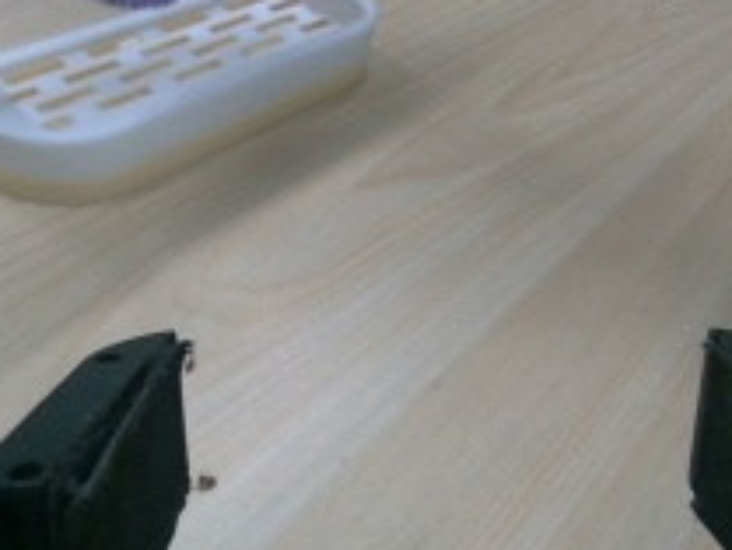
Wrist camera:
Estimate depth: the rack at x=162, y=68. (Unit: cm) Return JSON.
Answer: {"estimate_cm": 27.7}
Point x=415, y=15 or point x=190, y=359: which one is farther away from the camera? Return JSON.
Answer: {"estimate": "point x=415, y=15"}
Is point x=5, y=8 or is point x=341, y=509 the farther one from the camera? Return JSON.
Answer: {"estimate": "point x=5, y=8"}
Let me know the depth of point x=96, y=327. (Unit: cm) Return JSON.
Answer: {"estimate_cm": 21.0}
Please determine how far apart the rack at x=162, y=68 and point x=173, y=313 are. (Unit: cm) Return JSON.
Answer: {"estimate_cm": 10.4}
